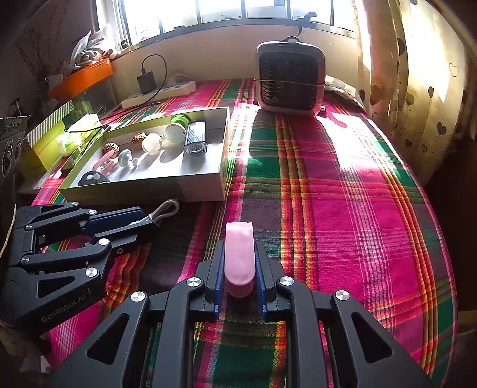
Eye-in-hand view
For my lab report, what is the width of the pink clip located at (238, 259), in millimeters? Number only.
18
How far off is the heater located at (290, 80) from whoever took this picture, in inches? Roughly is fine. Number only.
9
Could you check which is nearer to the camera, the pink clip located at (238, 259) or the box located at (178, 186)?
pink clip
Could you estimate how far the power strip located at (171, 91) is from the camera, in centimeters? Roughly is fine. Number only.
43
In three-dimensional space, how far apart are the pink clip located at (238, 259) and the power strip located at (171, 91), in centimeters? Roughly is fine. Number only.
50
